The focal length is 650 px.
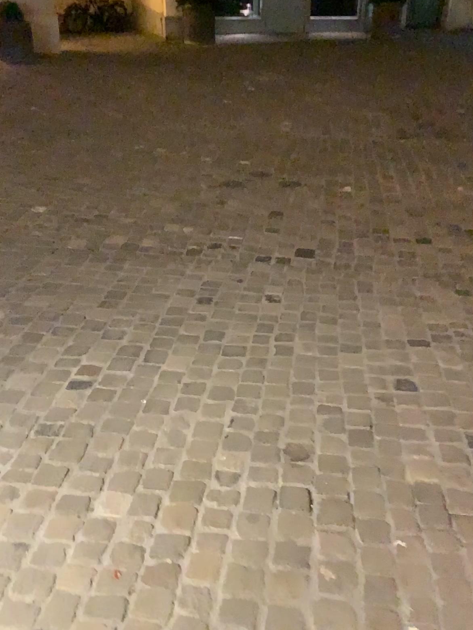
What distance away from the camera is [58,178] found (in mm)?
4655

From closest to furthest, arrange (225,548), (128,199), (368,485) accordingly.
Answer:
(225,548) < (368,485) < (128,199)

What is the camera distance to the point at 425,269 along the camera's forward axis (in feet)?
11.3

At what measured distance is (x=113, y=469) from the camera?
198 centimetres

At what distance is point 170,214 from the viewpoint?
408cm

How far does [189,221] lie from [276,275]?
0.91 metres

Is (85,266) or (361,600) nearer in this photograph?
(361,600)

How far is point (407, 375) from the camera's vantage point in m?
2.48

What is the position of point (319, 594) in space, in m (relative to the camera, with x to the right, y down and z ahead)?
(0.20, 0.69, 1.57)

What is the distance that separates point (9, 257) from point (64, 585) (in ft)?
7.48

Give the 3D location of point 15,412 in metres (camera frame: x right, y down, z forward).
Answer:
(-0.75, 0.33, 2.23)

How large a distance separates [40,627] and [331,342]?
1.62 metres

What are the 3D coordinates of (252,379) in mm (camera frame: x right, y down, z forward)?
(62, 243, 2451)

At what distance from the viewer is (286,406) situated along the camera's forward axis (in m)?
2.29

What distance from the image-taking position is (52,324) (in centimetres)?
281

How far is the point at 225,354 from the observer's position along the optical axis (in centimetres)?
261

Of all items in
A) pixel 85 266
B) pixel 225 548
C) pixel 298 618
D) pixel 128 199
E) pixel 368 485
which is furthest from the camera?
pixel 128 199

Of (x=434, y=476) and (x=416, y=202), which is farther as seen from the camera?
(x=416, y=202)

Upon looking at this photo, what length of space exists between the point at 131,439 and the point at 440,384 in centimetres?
117

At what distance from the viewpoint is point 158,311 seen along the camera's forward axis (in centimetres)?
293

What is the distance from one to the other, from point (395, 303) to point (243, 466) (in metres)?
1.41

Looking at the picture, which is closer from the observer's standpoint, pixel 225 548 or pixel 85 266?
pixel 225 548

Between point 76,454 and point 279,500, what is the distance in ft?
2.16
